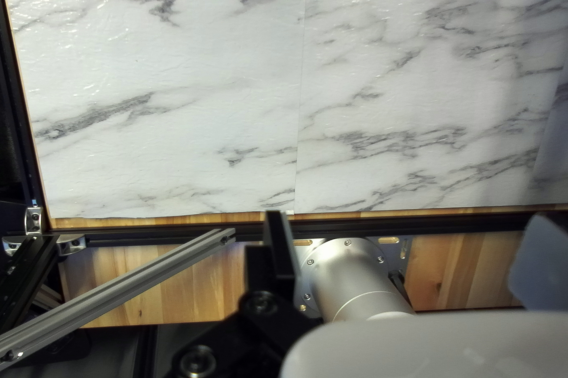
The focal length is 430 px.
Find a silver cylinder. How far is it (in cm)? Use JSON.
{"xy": [356, 294], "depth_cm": 46.4}
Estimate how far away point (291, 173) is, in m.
0.529
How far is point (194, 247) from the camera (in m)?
0.490
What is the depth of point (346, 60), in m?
0.478
